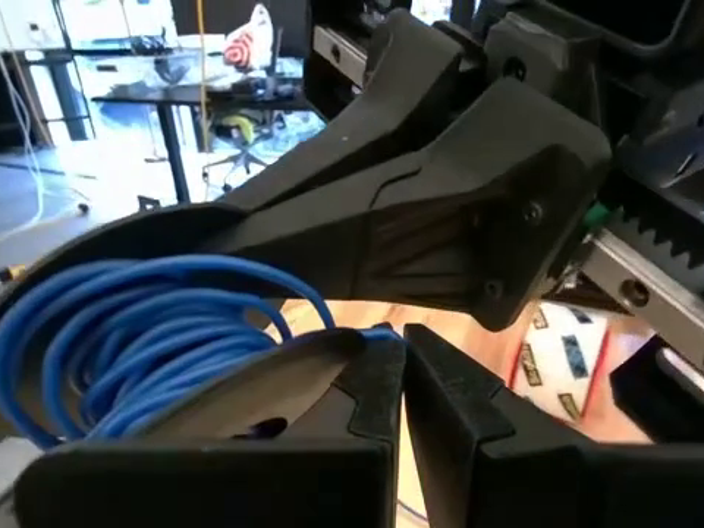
depth of the spot at (167,379)	9 centimeters
line length the blue coil at (160,343) to the spot at (74,367)	2 centimeters
the spot at (393,132) to the spot at (563,213) straight line	4 centimeters
camera-to-blue coil at (160,343) distance	9 centimeters
nearer of the spot at (452,109) and the spot at (119,294)	the spot at (119,294)
depth to the spot at (563,213)	10 centimeters
the spot at (399,377) range from camera	8 centimeters
